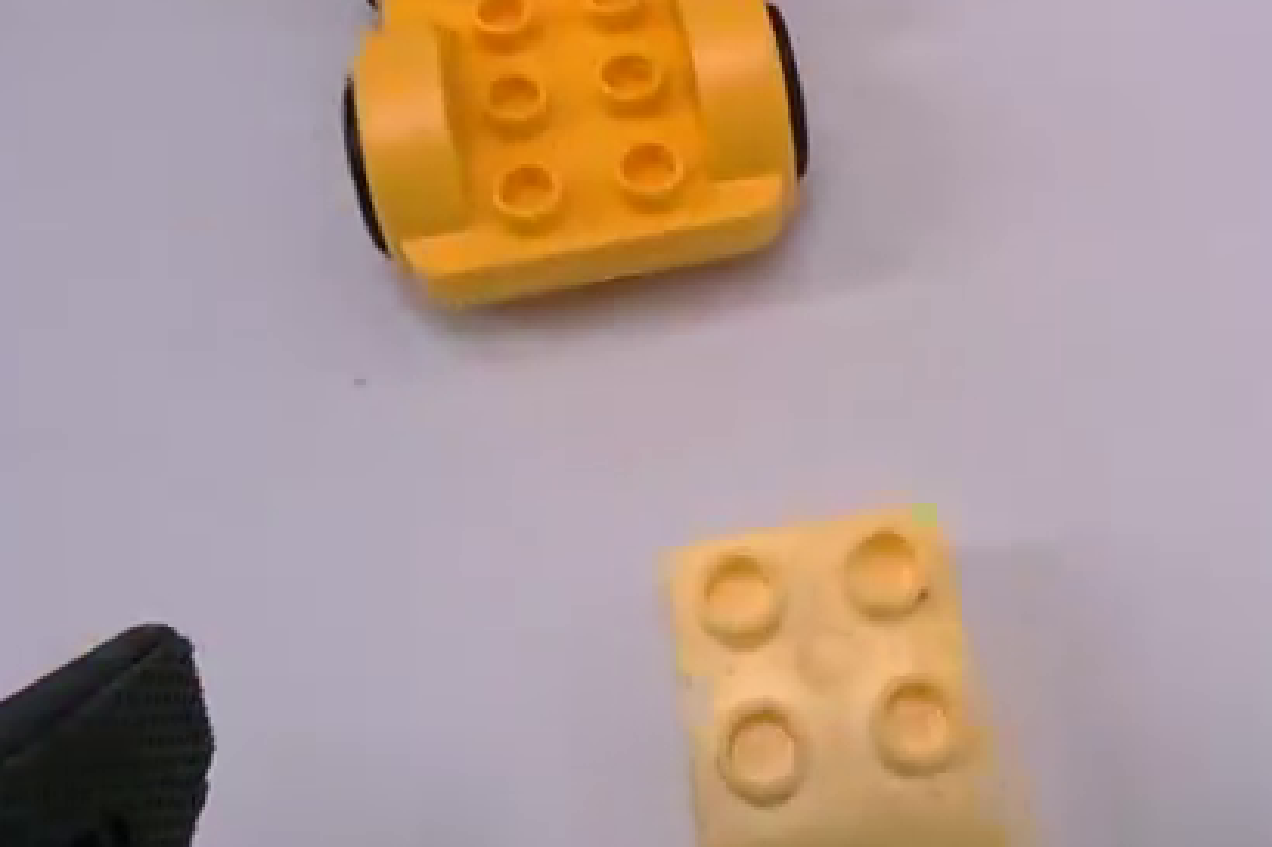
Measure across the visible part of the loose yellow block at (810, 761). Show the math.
True span ≈ 3.0 cm
Opposite edges: (689, 781), (995, 733)
Apparent span = √((995 − 689)² + (781 − 733)²) = 310 px
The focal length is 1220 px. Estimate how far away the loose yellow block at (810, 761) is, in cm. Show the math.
Depth = focal length × true span ÷ apparent span = 1220 × 3.0 ÷ 310 = 11.8 cm
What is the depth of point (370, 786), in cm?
14.1
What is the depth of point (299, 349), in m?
0.17
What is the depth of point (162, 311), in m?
0.17
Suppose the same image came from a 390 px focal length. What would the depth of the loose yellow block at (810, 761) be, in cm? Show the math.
Depth = focal length × true span ÷ apparent span = 390 × 3.0 ÷ 310 = 3.8 cm
